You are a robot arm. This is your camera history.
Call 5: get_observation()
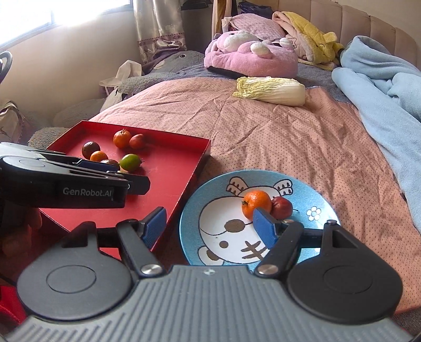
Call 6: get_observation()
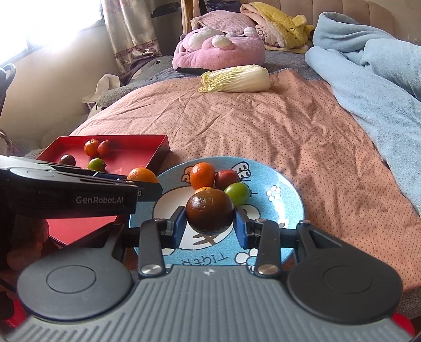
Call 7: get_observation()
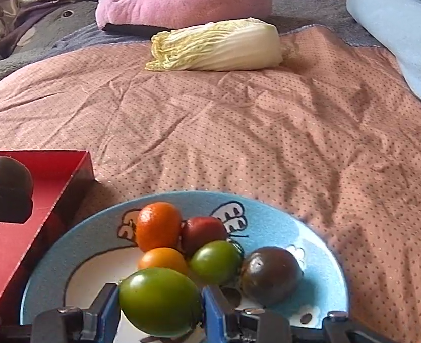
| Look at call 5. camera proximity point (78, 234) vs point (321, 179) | point (78, 234) |
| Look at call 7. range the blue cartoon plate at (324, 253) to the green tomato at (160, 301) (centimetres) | 14.8 |
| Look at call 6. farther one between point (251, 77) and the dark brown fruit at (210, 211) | point (251, 77) |
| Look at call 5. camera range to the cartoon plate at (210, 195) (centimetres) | 27.1 |
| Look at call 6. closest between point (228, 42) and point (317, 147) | point (317, 147) |
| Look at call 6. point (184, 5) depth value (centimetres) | 111.0 |
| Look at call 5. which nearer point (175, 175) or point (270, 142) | point (175, 175) |
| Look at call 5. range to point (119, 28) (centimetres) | 116.9 |
